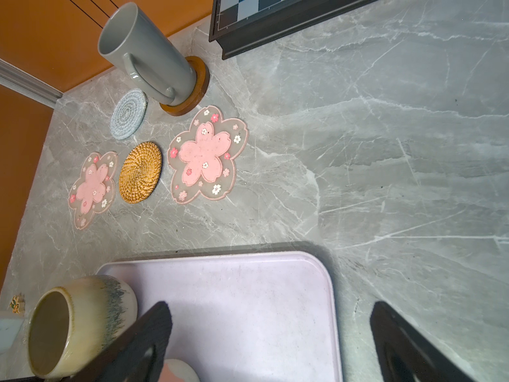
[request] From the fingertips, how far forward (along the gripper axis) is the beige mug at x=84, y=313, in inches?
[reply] Approximately 3.7 in.
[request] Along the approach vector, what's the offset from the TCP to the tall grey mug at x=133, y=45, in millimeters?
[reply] 269 mm forward.
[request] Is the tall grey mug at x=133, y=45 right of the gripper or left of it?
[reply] The tall grey mug at x=133, y=45? left.
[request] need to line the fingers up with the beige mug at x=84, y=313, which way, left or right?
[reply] From what I can see, left.
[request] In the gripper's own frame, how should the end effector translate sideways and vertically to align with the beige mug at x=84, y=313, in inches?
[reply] Go 8.2 in left and 5.3 in down.
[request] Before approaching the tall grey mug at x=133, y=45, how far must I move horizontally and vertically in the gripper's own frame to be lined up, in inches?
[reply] It's 7.2 in left and 4.7 in up.
